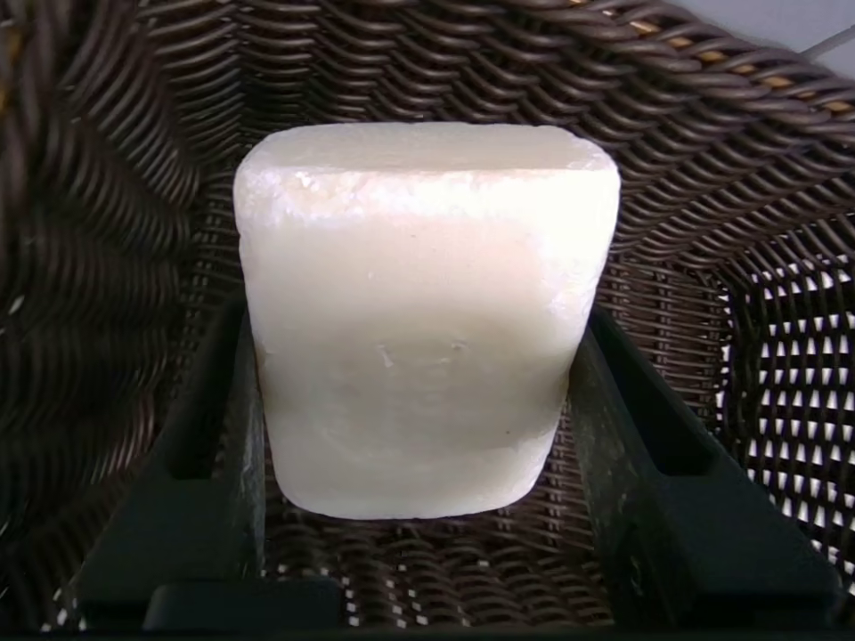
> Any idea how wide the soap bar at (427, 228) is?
0.062 m
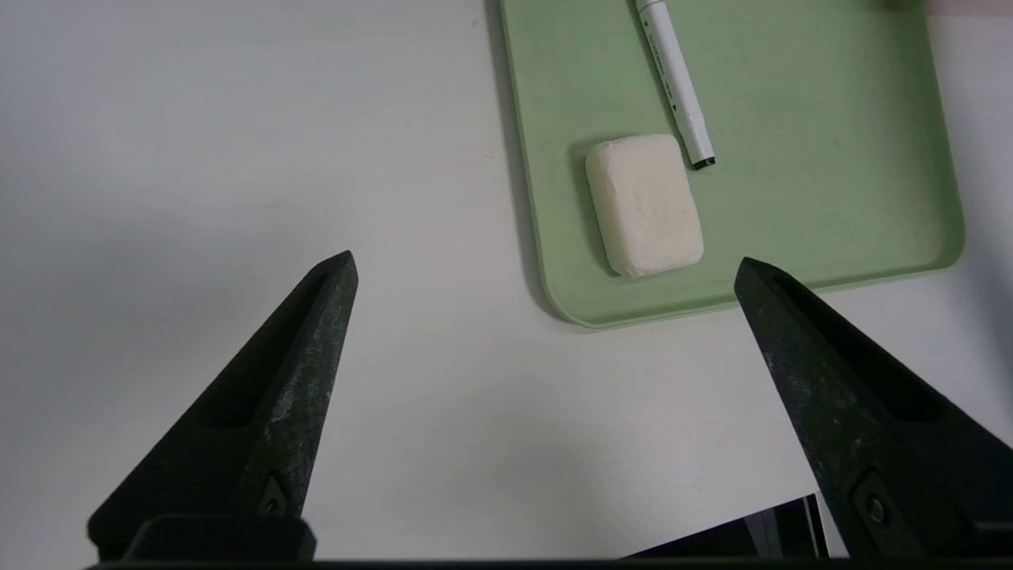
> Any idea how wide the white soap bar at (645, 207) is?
0.062 m
